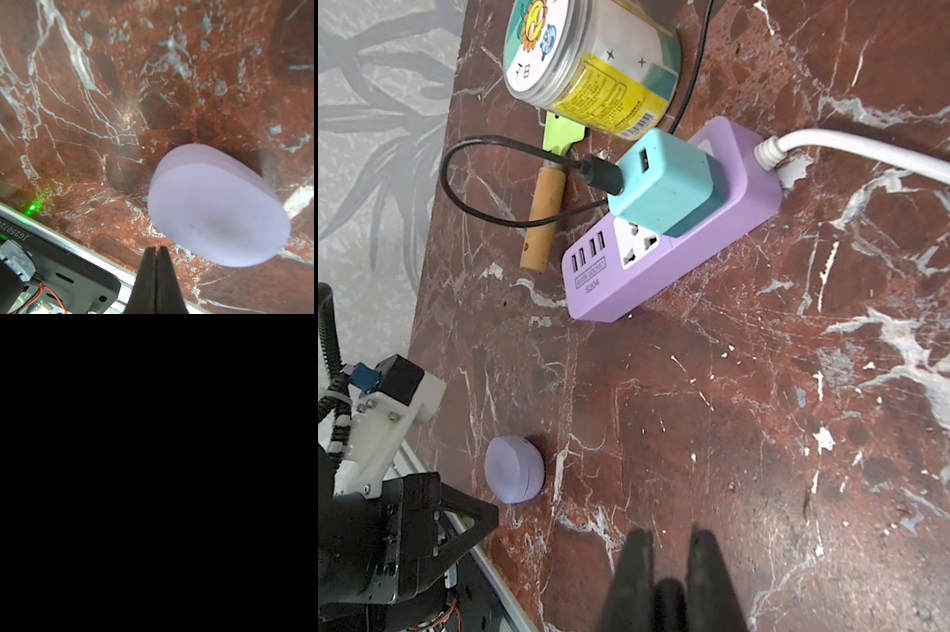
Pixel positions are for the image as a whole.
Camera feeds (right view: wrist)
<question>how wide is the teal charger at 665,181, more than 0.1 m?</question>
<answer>nope</answer>
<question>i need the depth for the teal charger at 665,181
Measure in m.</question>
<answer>0.211</answer>
